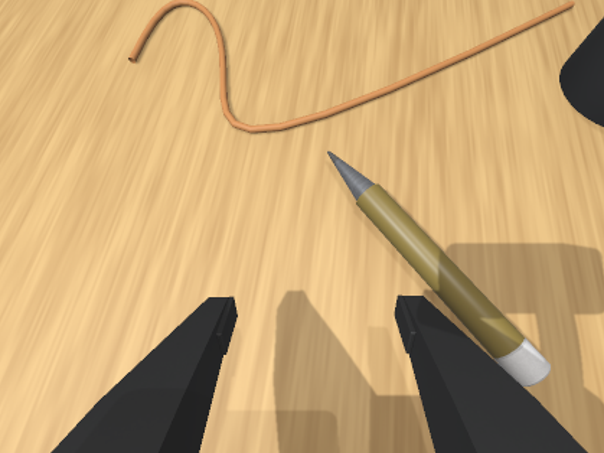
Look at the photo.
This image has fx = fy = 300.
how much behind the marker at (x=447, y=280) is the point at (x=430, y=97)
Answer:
6.1 cm
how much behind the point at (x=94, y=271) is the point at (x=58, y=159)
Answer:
3.0 cm
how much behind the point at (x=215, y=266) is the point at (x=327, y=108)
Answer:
3.6 cm
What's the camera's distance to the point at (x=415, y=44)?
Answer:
21.0 cm
